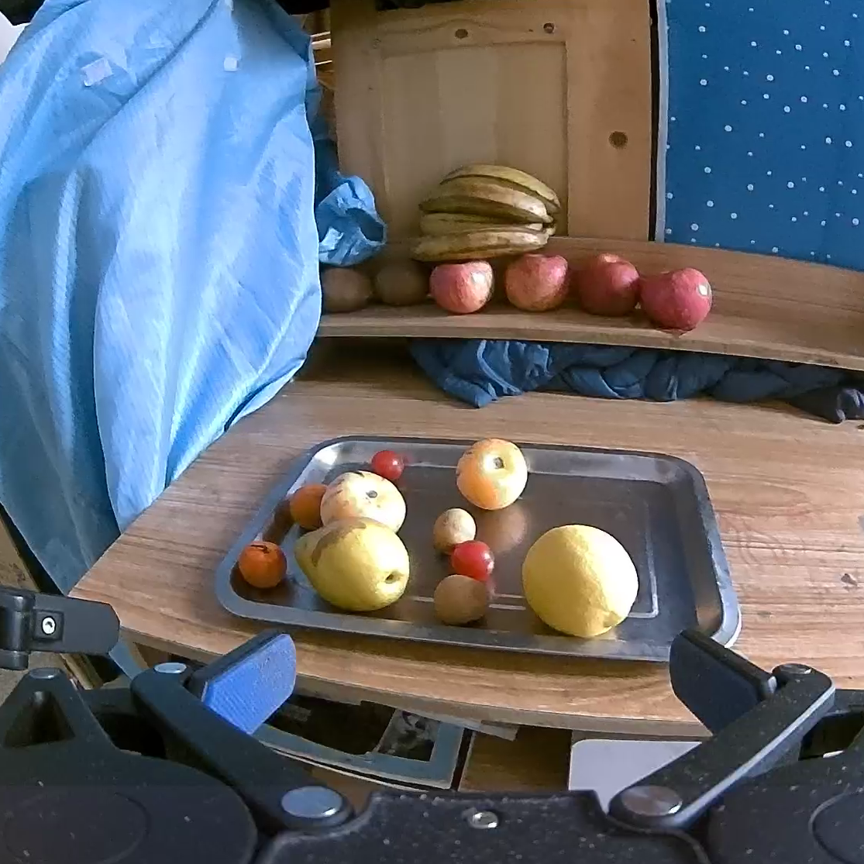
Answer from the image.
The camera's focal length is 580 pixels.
Operator: If someone said the orange fruit at [263, 561] is to the right of the small red fruit at [473, 557] in this photo, would they be right?
[A] no [B] yes
Robot: A
Operator: Which would use up more space in a suitcase: the yellow fruit at [581, 585] or the orange fruit at [263, 561]?
[A] the yellow fruit [B] the orange fruit
Robot: A
Operator: Would it be a mistake to say the orange fruit at [263, 561] is bigger than the yellow fruit at [581, 585]?
[A] no [B] yes
Robot: B
Operator: Which side of the small red fruit at [473, 557], right or left from the camera's view, is nearer to the orange fruit at [263, 561] for a hand to reach in?
[A] left [B] right
Robot: A
